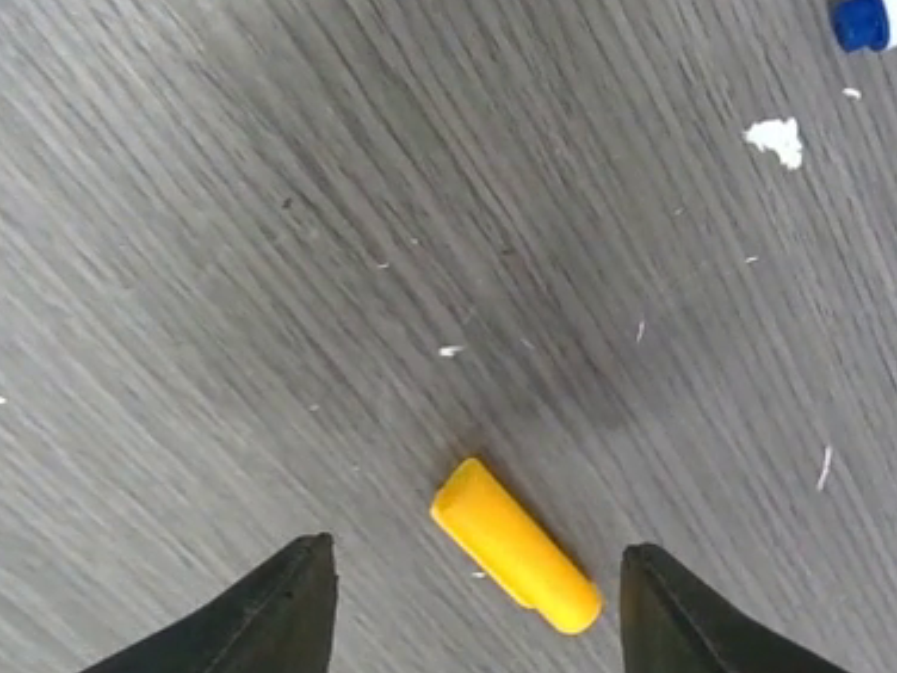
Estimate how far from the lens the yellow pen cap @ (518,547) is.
17.5 centimeters
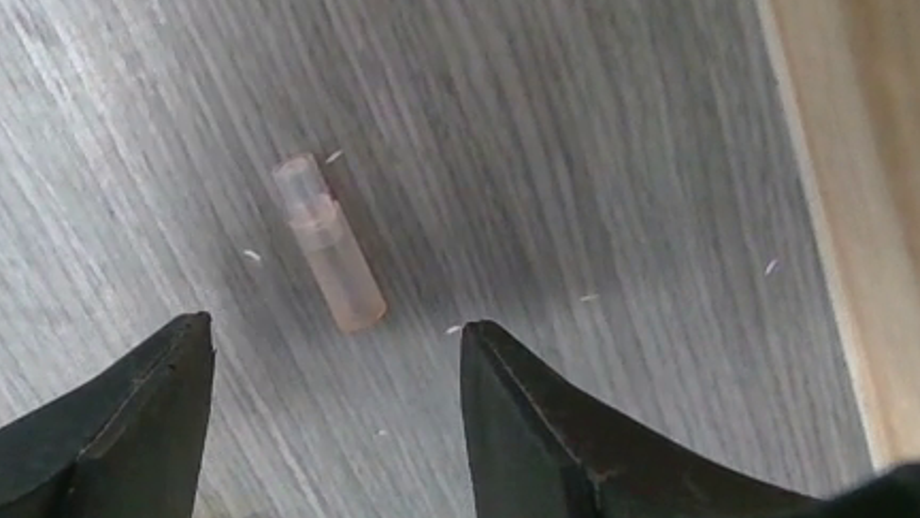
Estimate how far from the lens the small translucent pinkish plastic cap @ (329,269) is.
16.0 centimeters
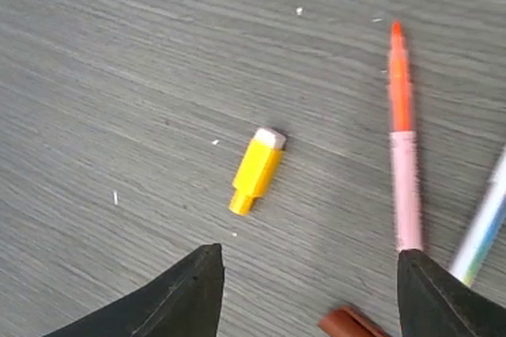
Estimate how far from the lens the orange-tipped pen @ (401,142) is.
21.4 centimeters
